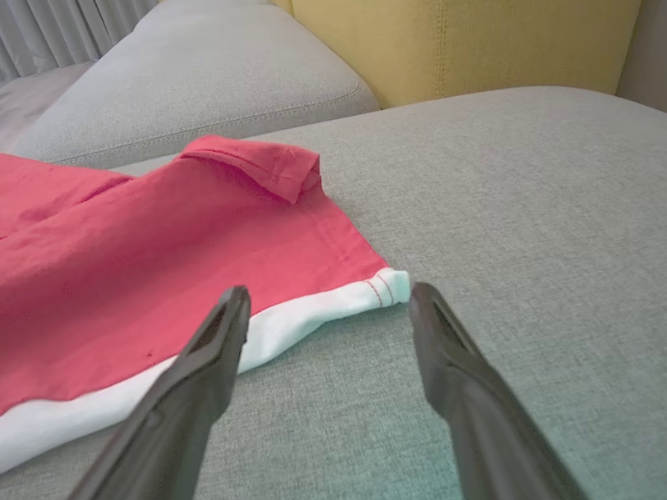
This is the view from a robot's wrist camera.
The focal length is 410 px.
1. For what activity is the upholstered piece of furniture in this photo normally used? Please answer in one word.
Sitting
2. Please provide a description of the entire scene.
A red cloth with a white border lies on a grey upholstered surface, with one corner folded over. Behind it are a grey cushion and a yellow upholstered section, and pale draped fabric is visible at the upper left. Two dark gripper fingers extend into the view from the bottom edge.
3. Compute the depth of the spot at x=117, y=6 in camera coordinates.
292 cm
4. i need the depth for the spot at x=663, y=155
27 cm
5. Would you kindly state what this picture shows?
The picture shows a gripper positioned before a red cloth with a white edge on grey upholstered furniture.
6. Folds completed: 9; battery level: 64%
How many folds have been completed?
A total of 9 folds have been completed.
